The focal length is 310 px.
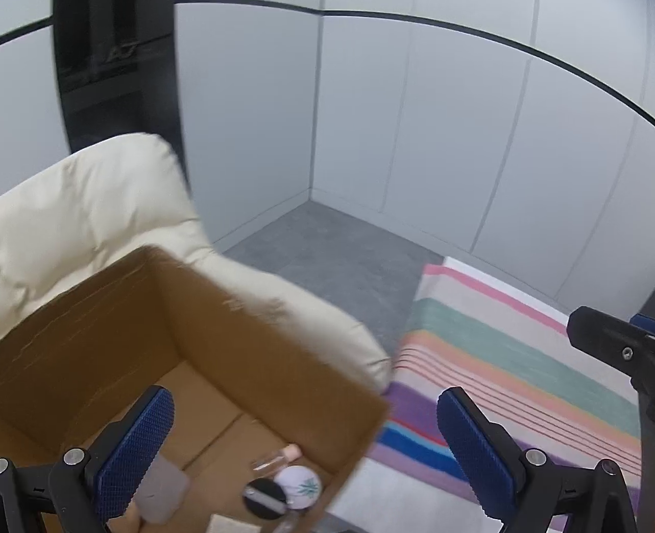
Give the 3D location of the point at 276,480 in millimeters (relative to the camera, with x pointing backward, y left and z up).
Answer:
(-301, 56, -248)

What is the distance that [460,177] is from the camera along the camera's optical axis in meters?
1.202

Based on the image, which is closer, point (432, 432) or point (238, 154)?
point (432, 432)

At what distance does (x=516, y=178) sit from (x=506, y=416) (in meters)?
1.026

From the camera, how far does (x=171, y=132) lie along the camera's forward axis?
2.757 feet

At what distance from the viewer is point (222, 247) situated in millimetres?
1290

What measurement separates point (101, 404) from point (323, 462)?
1.003 ft

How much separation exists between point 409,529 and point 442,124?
1295 millimetres

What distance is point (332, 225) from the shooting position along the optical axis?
1541mm

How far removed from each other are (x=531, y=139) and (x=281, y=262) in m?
1.138

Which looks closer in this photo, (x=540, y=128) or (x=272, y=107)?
(x=540, y=128)

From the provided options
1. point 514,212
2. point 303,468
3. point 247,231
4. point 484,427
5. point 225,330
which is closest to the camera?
point 484,427

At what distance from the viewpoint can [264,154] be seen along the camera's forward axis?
127.1 cm

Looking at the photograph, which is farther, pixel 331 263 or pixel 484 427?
pixel 331 263

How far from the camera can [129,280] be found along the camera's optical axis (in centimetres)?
29.7

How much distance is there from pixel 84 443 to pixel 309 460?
0.318 m

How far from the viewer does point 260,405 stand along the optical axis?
33.6 centimetres

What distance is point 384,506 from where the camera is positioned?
0.267 metres

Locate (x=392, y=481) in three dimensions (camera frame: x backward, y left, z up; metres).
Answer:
(-0.291, -0.080, -0.241)

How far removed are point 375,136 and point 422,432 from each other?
4.179 feet

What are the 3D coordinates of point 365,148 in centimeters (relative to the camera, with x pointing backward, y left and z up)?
(-139.2, -18.2, 55.4)

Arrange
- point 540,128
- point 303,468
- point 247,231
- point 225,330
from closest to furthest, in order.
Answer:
point 225,330 → point 303,468 → point 540,128 → point 247,231

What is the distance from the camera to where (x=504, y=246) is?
4.033 ft
